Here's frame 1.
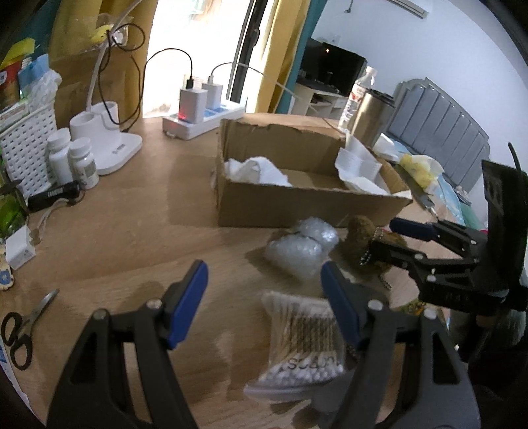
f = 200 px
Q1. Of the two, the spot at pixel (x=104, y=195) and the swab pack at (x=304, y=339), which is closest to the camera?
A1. the swab pack at (x=304, y=339)

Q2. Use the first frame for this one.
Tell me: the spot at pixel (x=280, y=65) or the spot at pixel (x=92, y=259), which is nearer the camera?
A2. the spot at pixel (x=92, y=259)

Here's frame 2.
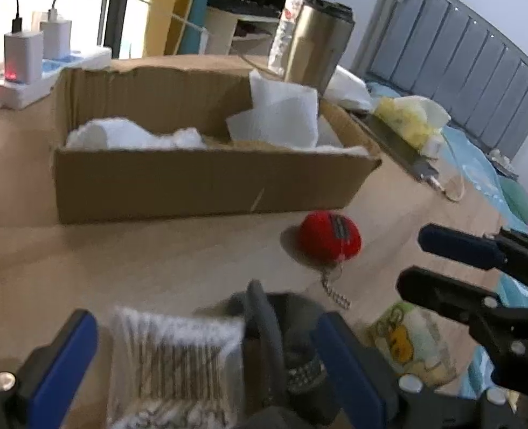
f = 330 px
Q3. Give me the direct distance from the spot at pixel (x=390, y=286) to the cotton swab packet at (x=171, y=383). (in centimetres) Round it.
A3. 21 centimeters

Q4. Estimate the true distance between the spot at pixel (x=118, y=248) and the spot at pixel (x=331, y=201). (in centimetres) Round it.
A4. 19 centimeters

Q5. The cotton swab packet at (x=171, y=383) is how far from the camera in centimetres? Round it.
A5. 12 centimeters

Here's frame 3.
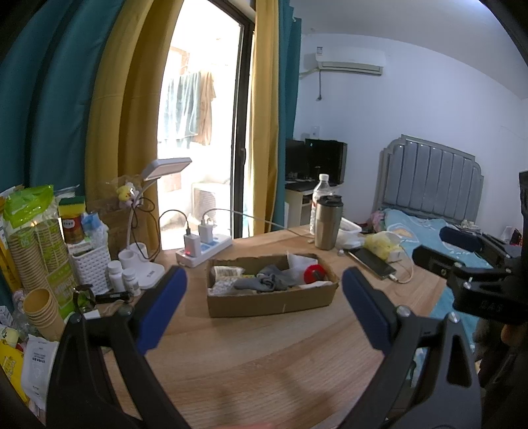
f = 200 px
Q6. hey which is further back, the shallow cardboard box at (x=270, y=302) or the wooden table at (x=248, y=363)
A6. the shallow cardboard box

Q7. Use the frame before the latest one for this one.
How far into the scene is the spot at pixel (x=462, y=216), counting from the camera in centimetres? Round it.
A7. 42 centimeters

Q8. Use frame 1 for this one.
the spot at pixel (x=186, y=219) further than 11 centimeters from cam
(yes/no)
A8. yes

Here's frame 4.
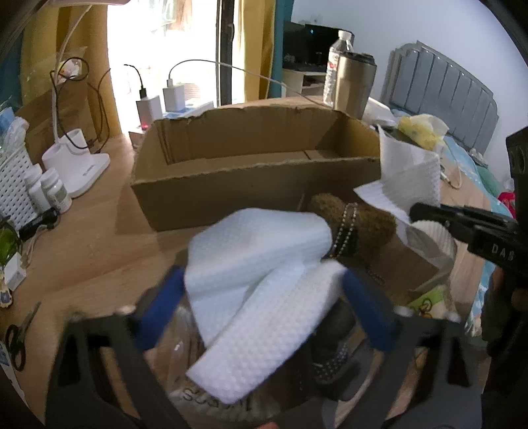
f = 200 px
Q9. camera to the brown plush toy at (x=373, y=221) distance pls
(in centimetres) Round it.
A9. 14 centimeters

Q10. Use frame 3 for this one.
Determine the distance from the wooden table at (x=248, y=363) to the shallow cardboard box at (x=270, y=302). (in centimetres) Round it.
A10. 12 centimeters

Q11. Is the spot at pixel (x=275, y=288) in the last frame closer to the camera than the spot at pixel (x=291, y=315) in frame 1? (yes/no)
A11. yes

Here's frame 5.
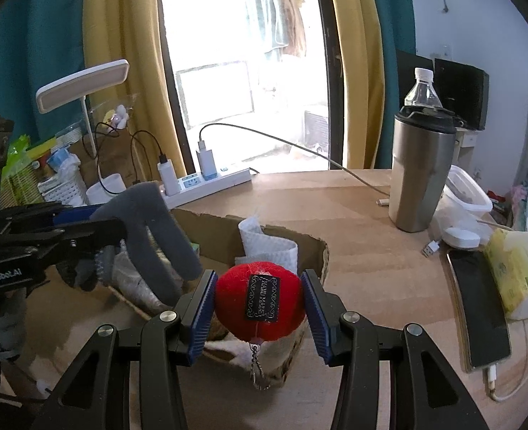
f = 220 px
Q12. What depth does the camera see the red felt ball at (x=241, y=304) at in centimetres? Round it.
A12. 10 centimeters

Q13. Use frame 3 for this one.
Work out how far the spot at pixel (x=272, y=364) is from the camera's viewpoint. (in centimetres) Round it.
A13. 26 centimeters

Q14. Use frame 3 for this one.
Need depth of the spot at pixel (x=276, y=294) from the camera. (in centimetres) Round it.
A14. 34 centimeters

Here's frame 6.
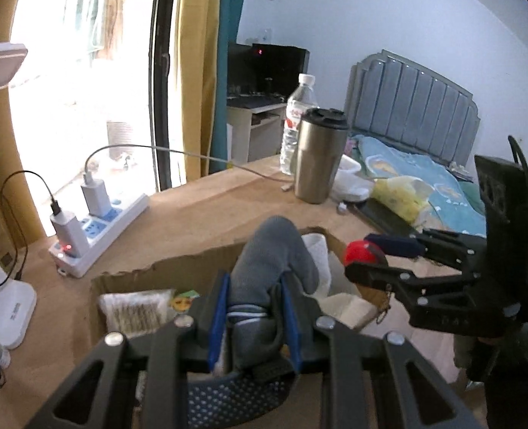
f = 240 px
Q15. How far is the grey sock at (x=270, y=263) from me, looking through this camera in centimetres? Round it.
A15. 12 centimeters

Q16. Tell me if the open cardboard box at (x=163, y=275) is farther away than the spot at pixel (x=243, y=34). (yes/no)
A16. no

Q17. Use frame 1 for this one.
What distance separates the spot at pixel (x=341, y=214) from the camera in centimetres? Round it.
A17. 22 centimeters

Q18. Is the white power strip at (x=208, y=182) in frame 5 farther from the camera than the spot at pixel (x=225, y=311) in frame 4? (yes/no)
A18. yes

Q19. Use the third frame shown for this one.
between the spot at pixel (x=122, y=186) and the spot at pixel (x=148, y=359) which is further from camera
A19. the spot at pixel (x=122, y=186)

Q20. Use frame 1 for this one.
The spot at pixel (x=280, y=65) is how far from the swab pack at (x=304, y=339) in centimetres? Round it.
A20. 108 centimeters

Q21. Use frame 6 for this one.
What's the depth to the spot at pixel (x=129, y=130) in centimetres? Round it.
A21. 149 centimeters

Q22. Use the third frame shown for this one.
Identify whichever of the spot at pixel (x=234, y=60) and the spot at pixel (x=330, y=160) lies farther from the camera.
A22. the spot at pixel (x=330, y=160)

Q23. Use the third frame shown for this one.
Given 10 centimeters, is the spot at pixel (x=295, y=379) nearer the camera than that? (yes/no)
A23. no

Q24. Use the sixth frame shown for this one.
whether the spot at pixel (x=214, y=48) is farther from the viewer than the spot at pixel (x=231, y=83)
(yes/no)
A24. no

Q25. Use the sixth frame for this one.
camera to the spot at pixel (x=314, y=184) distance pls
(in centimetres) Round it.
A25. 41 centimeters

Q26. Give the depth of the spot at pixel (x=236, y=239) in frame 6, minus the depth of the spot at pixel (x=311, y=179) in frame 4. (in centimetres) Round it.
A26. 17 centimeters

